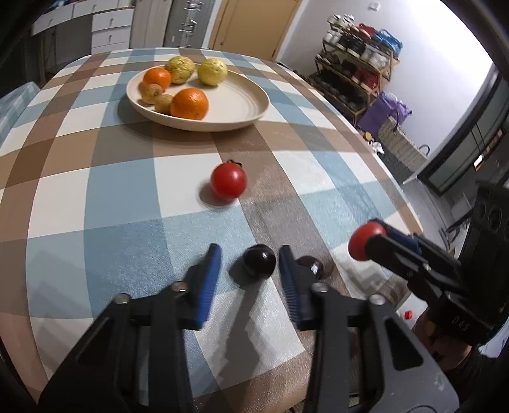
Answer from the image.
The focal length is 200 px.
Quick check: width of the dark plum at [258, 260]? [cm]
2.1
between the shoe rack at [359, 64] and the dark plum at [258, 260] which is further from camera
shoe rack
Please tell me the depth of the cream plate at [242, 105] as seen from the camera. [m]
0.267
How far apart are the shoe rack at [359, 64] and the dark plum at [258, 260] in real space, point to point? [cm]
186.0
